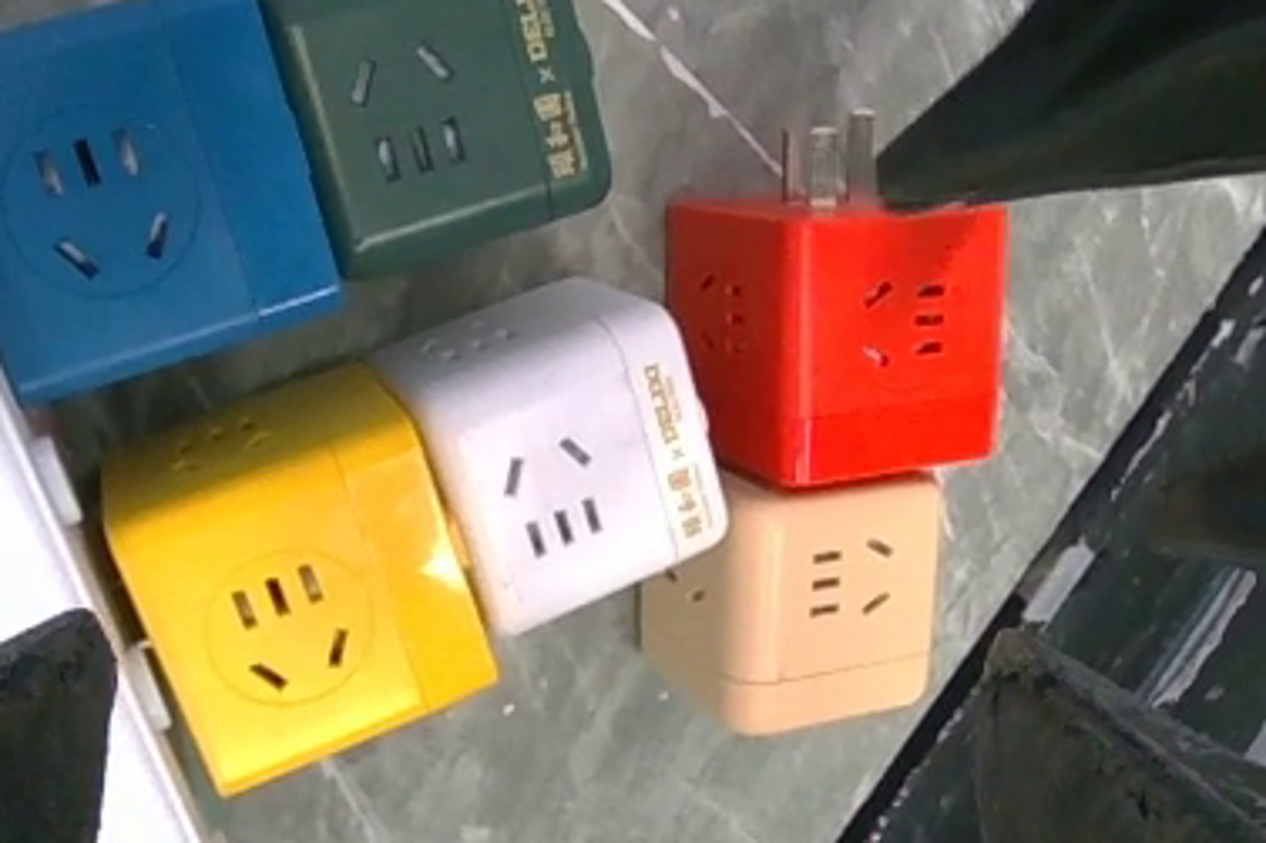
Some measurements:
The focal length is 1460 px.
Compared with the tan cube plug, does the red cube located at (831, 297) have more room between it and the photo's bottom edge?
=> Yes.
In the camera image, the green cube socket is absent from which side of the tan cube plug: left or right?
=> Right.
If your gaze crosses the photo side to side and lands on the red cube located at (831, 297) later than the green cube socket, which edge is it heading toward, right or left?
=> Right.
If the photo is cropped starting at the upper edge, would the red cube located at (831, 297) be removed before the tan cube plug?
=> Yes.
